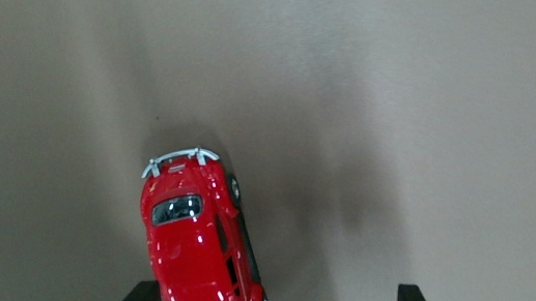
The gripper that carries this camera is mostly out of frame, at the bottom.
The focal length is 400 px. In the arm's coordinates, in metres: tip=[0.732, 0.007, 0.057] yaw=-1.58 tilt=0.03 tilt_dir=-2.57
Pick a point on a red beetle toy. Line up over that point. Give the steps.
Red beetle toy: pixel (204, 256)
Going straight down, the gripper lands at: (286, 245)
Error right in the picture ≈ -0.035 m
Error up in the picture ≈ 0.012 m (as if seen from straight overhead; perspective puts the point's pixel below the landing spot)
Picture right, in the arm's axes = (cos(yaw), sin(yaw)) = (cos(-1.58), sin(-1.58)) = (-0.009, -1.000)
Picture up, in the arm's axes = (-sin(yaw), cos(yaw)) = (1.000, -0.009)
Move = error right · picture right + error up · picture up = -0.035 · (-0.009, -1.000) + 0.012 · (1.000, -0.009) = (0.012, 0.035) m
Target = tip + move = (0.732, 0.007) + (0.012, 0.035) = (0.744, 0.042) m
Distance to move = √(0.012² + 0.035²) = 0.037 m
Lined up before the move (within 0.02 m)? 0.037 ≥ 0.02, so no
